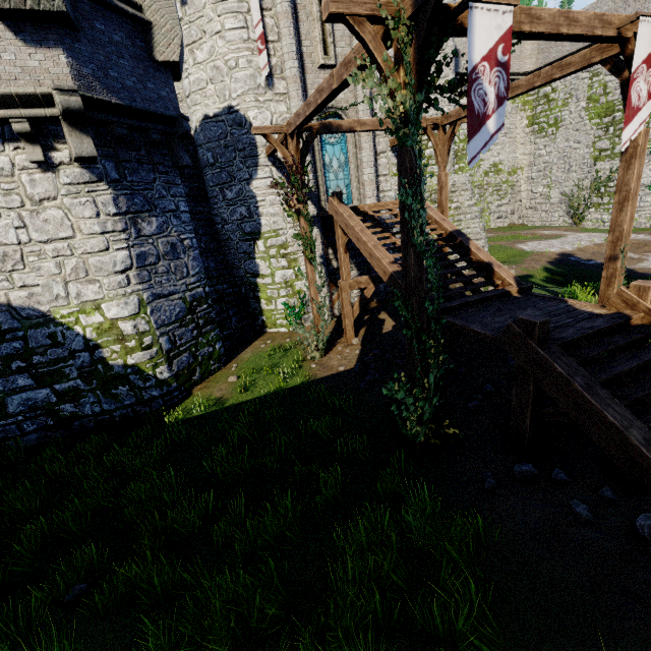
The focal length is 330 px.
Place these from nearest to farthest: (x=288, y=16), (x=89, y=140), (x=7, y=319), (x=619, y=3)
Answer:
(x=89, y=140) < (x=7, y=319) < (x=288, y=16) < (x=619, y=3)

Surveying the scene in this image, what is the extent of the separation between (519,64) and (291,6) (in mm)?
27508

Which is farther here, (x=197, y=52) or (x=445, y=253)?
(x=197, y=52)

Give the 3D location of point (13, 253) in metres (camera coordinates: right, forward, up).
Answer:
(-7.74, 8.09, 1.78)

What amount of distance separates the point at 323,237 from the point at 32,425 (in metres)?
12.1

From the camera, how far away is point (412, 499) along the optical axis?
5.17 metres

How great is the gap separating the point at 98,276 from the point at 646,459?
11752 millimetres

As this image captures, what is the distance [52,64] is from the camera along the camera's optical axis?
23.4ft

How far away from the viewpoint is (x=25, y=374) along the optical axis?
29.1 feet

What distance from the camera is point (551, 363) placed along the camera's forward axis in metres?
5.18

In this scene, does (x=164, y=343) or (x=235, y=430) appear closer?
(x=235, y=430)

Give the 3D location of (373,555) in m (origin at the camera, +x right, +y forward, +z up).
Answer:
(0.63, 4.23, -2.99)

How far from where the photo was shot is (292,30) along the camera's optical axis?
11883 millimetres

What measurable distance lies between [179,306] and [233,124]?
783cm

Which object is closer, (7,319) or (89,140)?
(89,140)

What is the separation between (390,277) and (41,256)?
29.9 ft

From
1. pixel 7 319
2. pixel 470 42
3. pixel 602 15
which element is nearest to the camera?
pixel 470 42

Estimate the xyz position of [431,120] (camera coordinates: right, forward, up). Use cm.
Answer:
(379, 1161, 731)

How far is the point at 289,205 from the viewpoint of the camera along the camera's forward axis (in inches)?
412

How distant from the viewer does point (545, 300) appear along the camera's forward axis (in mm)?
8039

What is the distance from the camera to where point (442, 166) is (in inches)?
483

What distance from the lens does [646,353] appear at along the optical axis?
5.69m

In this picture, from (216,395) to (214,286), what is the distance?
583cm
